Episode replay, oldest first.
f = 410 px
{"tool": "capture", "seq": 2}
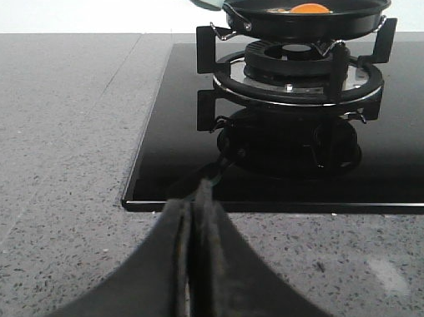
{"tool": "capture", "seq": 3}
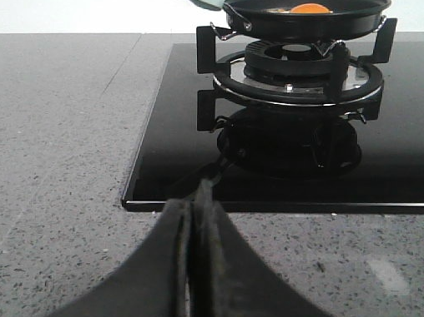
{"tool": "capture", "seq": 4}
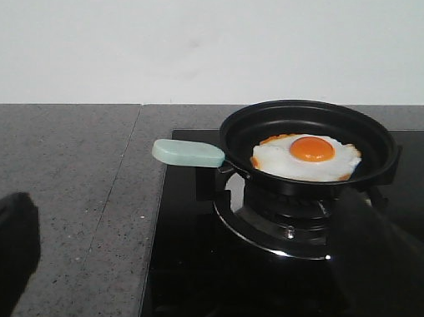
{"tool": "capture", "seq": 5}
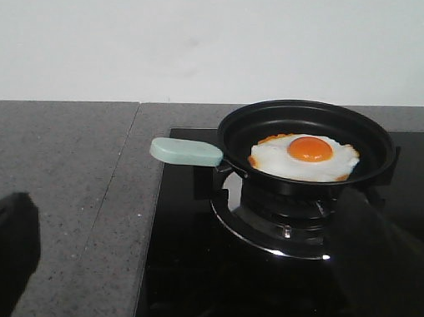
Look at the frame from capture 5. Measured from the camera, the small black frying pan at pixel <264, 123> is 471 mm away.
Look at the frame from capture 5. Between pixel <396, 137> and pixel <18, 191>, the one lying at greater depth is pixel <396, 137>.
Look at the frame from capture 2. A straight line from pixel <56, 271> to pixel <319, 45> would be 283 mm long.
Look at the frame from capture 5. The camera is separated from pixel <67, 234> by 407 mm.
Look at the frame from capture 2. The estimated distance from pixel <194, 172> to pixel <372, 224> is 115 mm.
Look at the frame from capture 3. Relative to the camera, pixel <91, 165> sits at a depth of 297 mm.
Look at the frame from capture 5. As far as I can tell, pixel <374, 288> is 87 mm from the camera.
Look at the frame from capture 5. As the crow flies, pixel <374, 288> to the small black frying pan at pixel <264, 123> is 390 mm.
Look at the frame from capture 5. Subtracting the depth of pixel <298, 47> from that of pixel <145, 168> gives -123 mm.
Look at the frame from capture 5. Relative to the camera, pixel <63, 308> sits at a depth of 335 mm.
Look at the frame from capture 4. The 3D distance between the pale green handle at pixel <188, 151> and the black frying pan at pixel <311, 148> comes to 136 mm.
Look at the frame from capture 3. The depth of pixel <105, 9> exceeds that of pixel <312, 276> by 472 mm.
